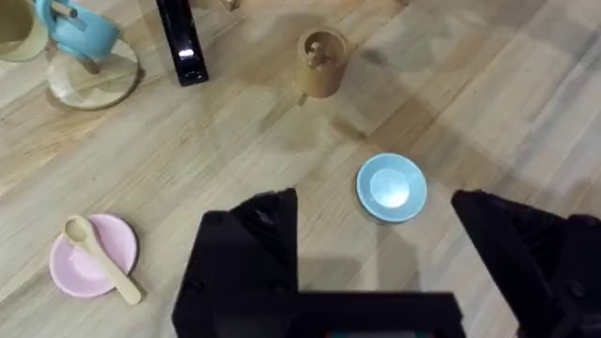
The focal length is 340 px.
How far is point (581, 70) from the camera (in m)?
0.467
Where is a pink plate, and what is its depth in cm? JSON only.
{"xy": [78, 276], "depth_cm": 32.8}
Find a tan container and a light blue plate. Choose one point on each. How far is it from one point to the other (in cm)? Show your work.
Tan container: at (324, 47), depth: about 40.3 cm
Light blue plate: at (391, 179), depth: about 38.9 cm
Gap in the image plane: about 17.3 cm
Depth gap = 40.3 - 38.9 = 1.4 cm
Total distance = sqrt(gap in the image plane^2 + depth gap^2) = sqrt(17.3^2 + 1.4^2) = 17.4 cm
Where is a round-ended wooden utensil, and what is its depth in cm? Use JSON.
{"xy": [78, 231], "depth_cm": 33.3}
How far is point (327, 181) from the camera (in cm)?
38.7
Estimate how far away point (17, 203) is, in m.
0.352
